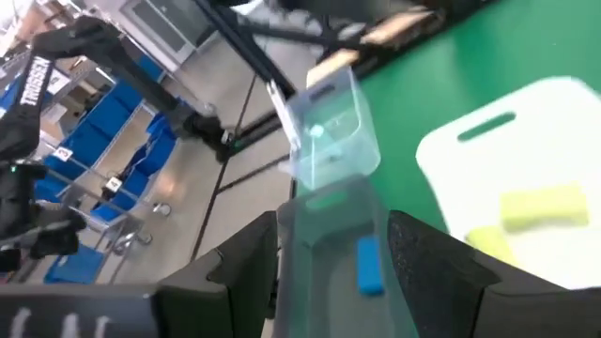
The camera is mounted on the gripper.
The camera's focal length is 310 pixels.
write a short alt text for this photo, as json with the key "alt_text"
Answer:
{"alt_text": "wrist camera view of a robot gripper over a clear bin, with a green tabletop, a white cutting board and blue bins in the background"}
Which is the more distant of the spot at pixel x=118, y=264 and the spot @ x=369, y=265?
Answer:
spot at pixel x=118, y=264
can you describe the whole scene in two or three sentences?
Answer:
a dark gripper reaches in from the bottom of the view, with a clear plastic bin holding a small blue object between its fingers. to the right is a green surface with a white board and yellowish blocks on it, and another clear container sits further back. on the left there's a black robot arm, a tiled floor and a rack of blue bins.
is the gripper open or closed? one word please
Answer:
open
